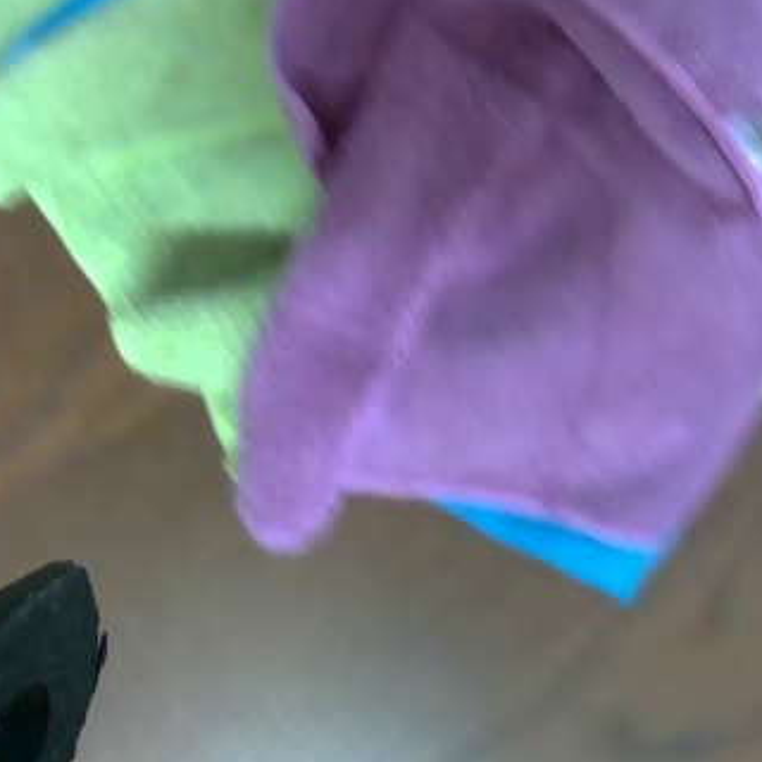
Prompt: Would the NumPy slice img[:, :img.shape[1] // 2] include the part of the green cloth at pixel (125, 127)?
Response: Yes.

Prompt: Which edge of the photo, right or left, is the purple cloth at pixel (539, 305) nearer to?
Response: Right.

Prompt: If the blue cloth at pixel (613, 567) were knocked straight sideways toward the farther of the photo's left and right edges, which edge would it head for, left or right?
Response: Left.

